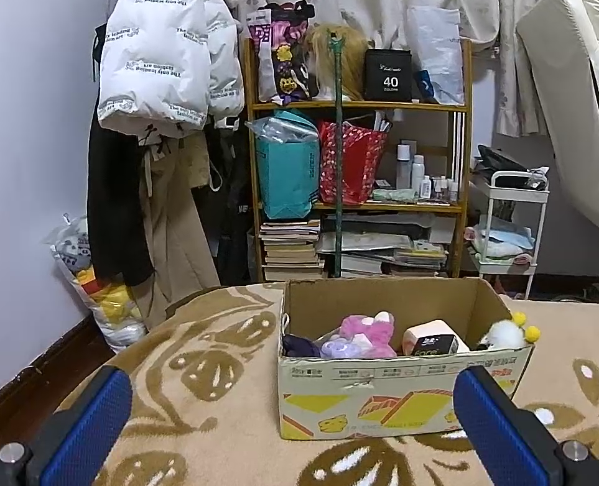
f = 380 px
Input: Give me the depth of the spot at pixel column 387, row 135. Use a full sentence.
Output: The camera's distance to the spot at pixel column 387, row 135 comes out to 122.8cm.
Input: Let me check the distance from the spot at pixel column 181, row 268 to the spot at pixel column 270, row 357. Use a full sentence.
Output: In the real scene, the spot at pixel column 181, row 268 and the spot at pixel column 270, row 357 are separated by 81.0cm, point to point.
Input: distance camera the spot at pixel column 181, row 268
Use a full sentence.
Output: Looking through the camera, the spot at pixel column 181, row 268 is about 122.5cm away.
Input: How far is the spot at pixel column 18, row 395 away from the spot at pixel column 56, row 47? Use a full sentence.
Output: The 3D distance between the spot at pixel column 18, row 395 and the spot at pixel column 56, row 47 comes to 113.0cm.
